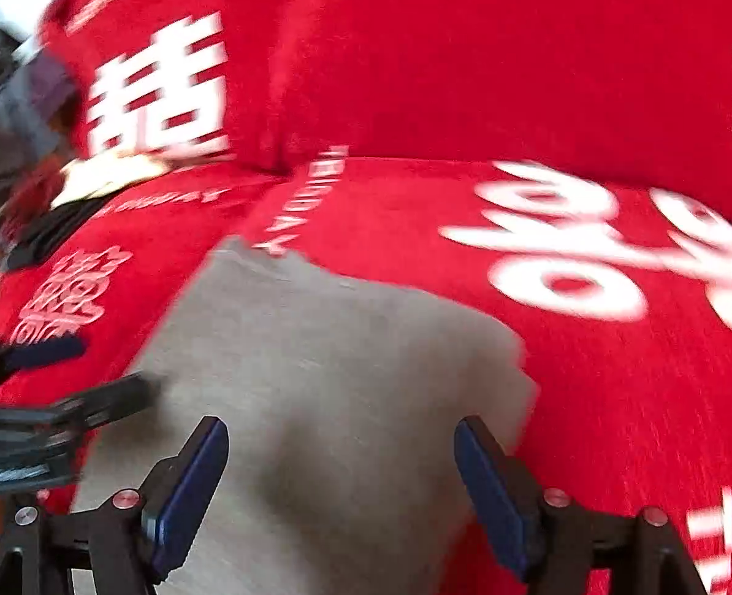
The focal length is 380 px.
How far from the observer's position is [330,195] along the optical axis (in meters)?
0.43

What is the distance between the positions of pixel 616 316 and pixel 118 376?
0.43 m

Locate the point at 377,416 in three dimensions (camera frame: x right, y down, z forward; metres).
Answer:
(0.006, 0.054, 0.167)

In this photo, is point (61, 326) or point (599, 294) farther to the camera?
point (61, 326)

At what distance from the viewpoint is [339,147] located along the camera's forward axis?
484mm

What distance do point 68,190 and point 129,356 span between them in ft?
1.63

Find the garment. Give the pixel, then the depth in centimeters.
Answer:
[325,397], 18.2 centimeters

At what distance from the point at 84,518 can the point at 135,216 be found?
1.824ft

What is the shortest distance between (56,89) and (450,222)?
2.626ft

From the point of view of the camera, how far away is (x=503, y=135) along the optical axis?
38.9 centimetres

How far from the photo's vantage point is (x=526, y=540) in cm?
6.3

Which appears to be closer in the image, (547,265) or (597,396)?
(597,396)

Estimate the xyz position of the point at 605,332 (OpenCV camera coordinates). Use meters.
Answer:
(0.171, 0.022, 0.231)

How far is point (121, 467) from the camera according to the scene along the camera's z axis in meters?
0.17

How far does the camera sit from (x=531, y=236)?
324 mm

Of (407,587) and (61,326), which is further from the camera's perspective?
(61,326)

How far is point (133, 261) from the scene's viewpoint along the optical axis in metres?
0.42

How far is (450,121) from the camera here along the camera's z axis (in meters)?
0.40
